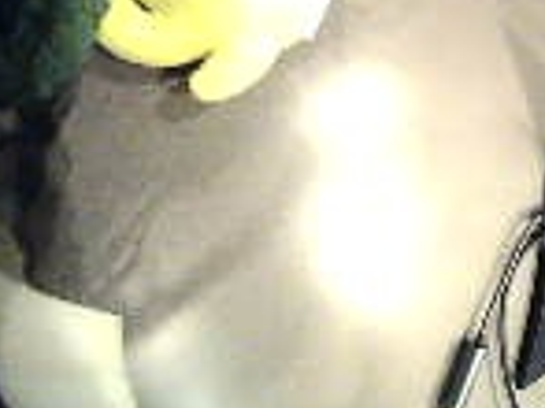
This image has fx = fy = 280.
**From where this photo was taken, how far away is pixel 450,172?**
Approx. 15.5 cm.

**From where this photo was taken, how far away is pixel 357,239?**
Approx. 14.6 cm.

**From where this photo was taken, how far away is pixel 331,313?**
Approx. 14.8 cm.

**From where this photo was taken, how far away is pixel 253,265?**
Approx. 13.7 cm.

